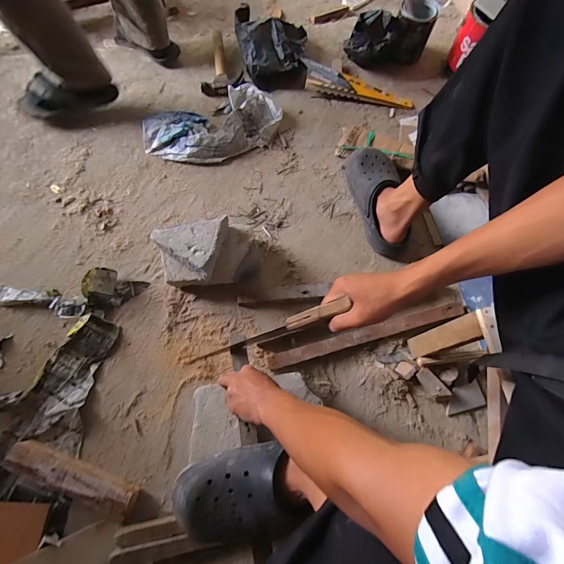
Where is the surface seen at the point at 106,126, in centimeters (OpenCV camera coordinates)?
(-48.3, -42.9, 86.9)

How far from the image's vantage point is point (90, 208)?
2.553 ft

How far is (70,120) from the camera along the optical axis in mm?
830

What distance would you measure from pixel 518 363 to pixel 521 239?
0.142 metres

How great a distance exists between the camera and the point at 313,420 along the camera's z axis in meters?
0.301

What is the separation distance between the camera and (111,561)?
0.504 metres

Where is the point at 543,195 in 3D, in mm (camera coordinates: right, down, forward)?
(264, -87, 318)

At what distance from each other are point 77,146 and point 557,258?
3.376ft

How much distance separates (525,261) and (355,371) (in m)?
0.404

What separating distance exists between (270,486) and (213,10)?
1.375m

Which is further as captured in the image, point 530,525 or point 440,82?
point 440,82

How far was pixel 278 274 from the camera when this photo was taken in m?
0.728

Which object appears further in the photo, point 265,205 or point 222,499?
point 265,205

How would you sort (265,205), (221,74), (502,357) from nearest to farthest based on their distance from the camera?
(502,357) < (265,205) < (221,74)

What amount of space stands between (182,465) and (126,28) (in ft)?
3.606

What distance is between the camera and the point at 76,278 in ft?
2.380

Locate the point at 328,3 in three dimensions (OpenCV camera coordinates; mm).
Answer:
(161, -975, 1106)

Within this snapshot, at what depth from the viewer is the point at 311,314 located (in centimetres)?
44.1

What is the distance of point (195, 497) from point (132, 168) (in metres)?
0.762

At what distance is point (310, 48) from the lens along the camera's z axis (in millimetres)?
942

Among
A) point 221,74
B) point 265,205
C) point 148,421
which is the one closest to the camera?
point 148,421

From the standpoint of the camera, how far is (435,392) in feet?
2.058

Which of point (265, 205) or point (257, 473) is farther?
point (265, 205)
